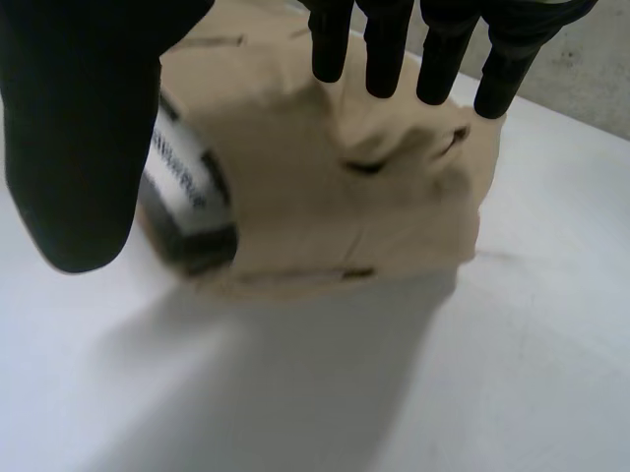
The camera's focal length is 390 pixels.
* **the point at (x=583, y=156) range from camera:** 17.4 inches
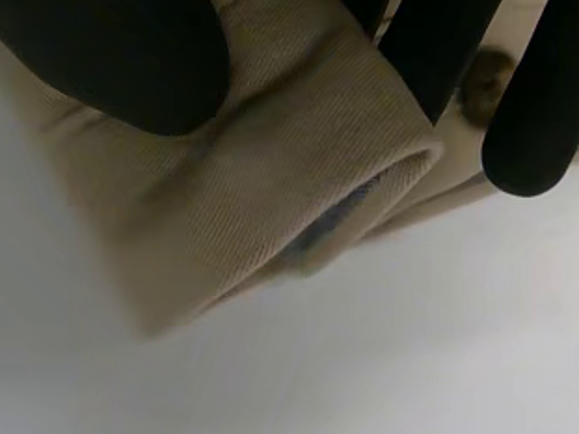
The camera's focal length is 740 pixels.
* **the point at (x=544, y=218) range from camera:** 7.5 inches
